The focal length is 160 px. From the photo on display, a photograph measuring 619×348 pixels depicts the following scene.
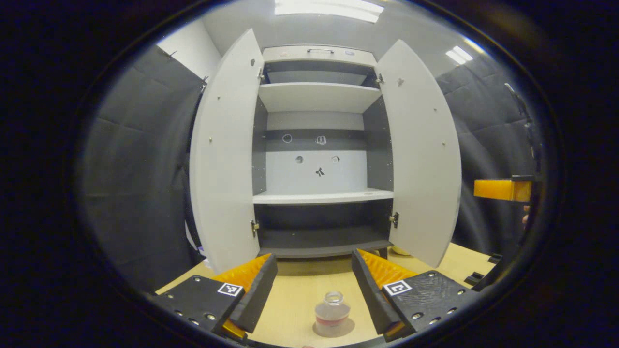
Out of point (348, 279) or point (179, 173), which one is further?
point (179, 173)

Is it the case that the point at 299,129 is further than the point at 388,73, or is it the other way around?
the point at 299,129

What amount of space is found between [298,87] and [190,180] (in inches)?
19.26

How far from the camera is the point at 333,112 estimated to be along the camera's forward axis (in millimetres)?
679

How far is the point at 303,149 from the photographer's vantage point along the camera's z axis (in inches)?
26.69

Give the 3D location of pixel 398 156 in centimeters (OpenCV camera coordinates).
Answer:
(27.4, -7.0, 42.0)

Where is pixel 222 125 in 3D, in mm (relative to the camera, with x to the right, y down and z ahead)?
(-180, -118, 265)

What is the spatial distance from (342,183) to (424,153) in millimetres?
429

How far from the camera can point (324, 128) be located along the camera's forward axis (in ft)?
2.25

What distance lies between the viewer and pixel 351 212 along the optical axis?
66.1 centimetres

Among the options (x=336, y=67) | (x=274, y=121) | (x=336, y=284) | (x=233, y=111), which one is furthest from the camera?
(x=274, y=121)

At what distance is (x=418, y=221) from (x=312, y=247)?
0.34 meters

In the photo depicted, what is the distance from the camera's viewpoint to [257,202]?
0.42m

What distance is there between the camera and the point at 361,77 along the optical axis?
54.0cm

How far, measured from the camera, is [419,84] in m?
0.25

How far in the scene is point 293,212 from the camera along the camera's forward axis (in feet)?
2.12

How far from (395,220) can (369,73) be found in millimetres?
671

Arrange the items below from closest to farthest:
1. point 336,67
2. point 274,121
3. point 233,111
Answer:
point 233,111 → point 336,67 → point 274,121

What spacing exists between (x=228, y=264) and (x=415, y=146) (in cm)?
54.9

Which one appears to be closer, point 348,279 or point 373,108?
point 348,279

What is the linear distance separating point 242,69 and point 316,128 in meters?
0.45

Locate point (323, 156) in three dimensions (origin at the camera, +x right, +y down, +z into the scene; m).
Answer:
(0.058, -0.101, 0.688)

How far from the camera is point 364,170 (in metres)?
0.70
